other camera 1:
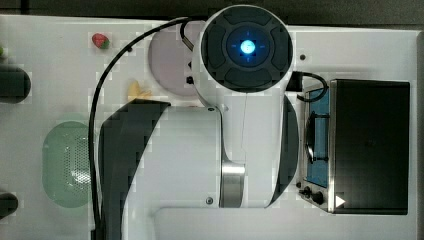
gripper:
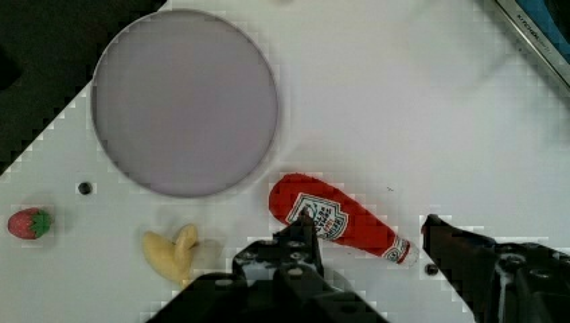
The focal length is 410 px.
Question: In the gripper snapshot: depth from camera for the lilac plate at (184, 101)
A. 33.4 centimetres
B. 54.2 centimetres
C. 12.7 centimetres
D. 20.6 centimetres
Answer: B

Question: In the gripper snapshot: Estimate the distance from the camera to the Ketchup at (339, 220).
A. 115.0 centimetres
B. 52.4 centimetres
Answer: B

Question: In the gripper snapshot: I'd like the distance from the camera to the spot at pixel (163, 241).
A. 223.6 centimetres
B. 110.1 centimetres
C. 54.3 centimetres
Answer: C

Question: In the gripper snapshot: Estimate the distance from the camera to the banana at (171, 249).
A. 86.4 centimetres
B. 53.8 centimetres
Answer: B

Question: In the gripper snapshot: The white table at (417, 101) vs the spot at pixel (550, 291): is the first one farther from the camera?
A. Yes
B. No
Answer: A

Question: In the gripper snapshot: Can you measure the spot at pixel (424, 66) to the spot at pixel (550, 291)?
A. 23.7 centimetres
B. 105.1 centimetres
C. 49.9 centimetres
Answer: C

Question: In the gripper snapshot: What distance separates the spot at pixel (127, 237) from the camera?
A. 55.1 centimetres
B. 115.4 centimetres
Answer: A

